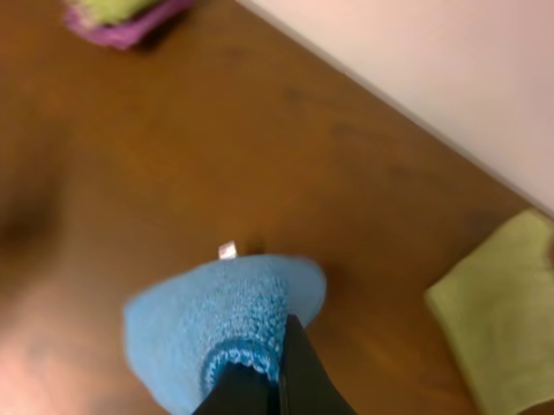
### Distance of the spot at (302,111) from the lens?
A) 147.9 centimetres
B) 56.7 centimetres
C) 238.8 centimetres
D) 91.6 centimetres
B

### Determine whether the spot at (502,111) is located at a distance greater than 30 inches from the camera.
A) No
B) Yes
A

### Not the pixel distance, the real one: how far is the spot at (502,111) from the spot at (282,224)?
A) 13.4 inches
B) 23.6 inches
A

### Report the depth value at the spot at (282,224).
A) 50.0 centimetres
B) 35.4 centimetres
A

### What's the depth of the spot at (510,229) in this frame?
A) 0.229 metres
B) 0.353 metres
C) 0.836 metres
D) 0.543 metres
D

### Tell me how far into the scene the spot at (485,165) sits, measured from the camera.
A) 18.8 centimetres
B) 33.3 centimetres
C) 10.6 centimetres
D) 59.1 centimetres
D

